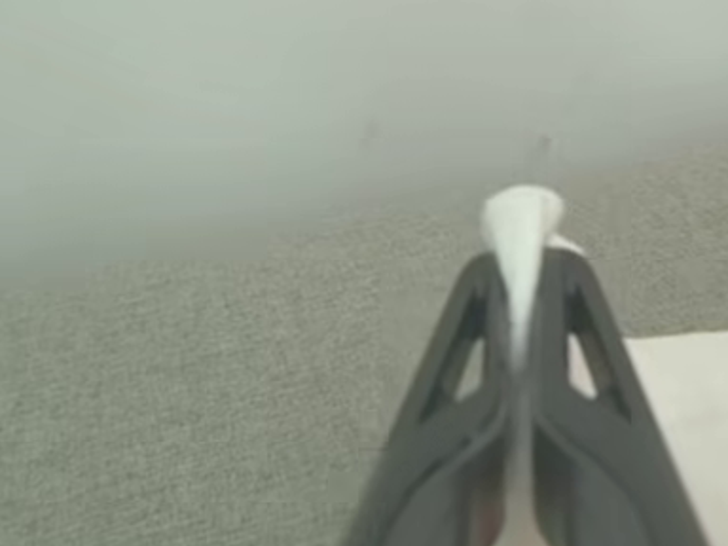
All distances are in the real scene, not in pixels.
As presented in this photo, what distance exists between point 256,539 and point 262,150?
0.738 ft

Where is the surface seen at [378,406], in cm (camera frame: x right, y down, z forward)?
(0.4, 3.5, 24.7)

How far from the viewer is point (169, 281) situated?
0.295 meters

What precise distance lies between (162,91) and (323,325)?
15.5 centimetres

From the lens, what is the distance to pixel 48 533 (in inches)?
8.74

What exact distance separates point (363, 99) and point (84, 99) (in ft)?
0.366

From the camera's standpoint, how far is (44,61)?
14.36 inches

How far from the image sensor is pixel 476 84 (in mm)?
409

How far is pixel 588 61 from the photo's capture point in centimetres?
41.3

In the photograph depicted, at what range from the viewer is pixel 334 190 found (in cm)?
43.2

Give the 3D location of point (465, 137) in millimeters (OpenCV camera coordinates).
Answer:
(47, -63, 429)

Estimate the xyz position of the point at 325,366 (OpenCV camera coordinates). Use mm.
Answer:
(-10, 26, 261)

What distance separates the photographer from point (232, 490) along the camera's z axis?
0.750 ft

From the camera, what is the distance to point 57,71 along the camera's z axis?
368 millimetres

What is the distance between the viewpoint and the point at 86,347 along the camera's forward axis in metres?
0.273

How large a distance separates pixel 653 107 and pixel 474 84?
0.098 m
